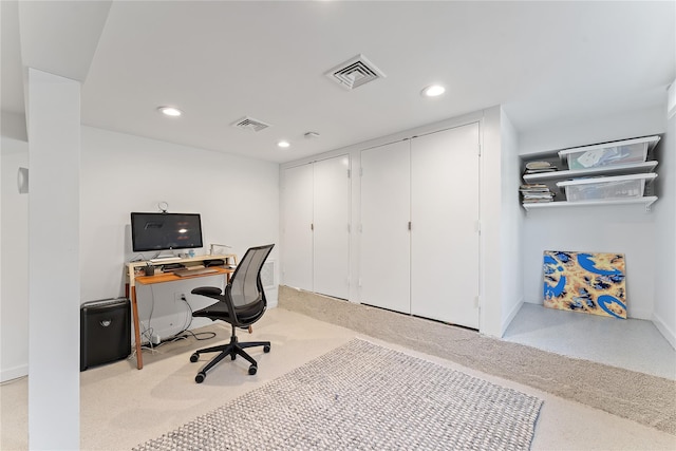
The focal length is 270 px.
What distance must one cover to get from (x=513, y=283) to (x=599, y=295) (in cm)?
85

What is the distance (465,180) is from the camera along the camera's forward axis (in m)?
2.54

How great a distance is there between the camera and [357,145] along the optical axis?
3389 millimetres

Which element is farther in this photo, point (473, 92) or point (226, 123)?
point (226, 123)

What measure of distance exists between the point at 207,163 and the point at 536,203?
389cm

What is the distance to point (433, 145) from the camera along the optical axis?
2736 millimetres

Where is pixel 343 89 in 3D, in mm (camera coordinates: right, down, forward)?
(43, -1010, 2035)

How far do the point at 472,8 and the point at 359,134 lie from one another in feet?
6.00

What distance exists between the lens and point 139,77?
184cm

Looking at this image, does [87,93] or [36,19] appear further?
[87,93]

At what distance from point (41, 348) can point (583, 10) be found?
2.82 metres

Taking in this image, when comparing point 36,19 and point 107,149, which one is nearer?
point 36,19

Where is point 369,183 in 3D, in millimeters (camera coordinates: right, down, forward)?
(372, -504, 3275)

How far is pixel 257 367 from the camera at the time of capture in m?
2.42

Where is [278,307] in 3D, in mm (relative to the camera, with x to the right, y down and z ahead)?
(-919, 1268, 4227)

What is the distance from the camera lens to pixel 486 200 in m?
2.41

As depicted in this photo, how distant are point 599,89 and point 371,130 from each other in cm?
182

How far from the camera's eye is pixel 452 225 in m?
2.61

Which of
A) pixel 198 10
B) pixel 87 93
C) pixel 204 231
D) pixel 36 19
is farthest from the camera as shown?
pixel 204 231

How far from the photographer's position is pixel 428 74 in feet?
6.05

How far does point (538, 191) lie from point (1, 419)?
15.3ft

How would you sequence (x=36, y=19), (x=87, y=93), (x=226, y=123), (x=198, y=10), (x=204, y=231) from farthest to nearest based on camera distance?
(x=204, y=231) → (x=226, y=123) → (x=87, y=93) → (x=198, y=10) → (x=36, y=19)

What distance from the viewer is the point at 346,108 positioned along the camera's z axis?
237 centimetres
